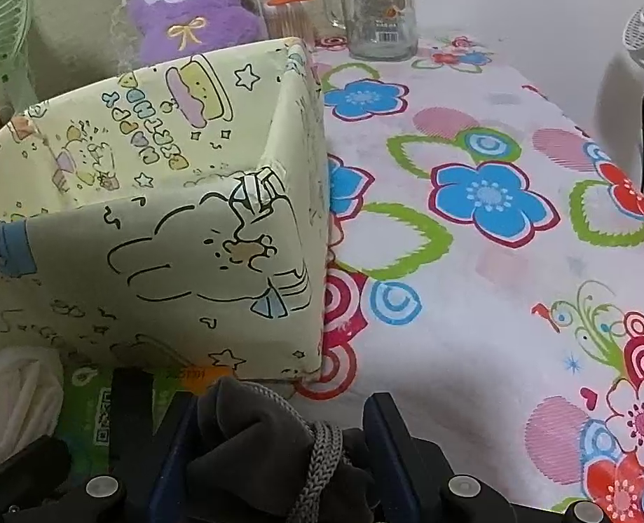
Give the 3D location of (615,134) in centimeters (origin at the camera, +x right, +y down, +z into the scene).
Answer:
(56.7, -25.1, 66.4)

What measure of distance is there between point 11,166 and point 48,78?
17.13 inches

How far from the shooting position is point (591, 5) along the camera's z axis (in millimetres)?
499

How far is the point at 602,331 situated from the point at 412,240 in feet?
0.368

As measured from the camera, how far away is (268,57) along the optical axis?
221 mm

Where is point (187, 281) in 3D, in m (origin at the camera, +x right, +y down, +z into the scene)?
(-0.041, 0.006, 0.129)

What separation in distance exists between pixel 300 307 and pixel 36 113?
23.5 cm

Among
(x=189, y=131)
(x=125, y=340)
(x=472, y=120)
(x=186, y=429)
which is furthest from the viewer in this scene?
(x=472, y=120)

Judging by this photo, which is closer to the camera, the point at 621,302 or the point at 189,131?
the point at 621,302

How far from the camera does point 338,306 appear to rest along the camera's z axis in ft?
0.673

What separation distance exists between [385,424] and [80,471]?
0.111m

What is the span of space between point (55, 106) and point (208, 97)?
106mm

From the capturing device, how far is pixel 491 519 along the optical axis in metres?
0.062

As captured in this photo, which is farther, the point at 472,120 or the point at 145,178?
the point at 472,120

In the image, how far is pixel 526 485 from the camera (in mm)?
133

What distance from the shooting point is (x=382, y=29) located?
41.2 centimetres

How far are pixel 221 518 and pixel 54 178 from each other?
0.862ft

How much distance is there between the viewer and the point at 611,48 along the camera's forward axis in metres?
0.546

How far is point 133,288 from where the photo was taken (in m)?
0.130

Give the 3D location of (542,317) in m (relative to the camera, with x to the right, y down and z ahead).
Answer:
(0.105, 0.025, 0.185)

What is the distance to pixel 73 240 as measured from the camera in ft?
0.378

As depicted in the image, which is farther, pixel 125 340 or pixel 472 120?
pixel 472 120

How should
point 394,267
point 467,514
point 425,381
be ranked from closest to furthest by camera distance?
1. point 467,514
2. point 425,381
3. point 394,267
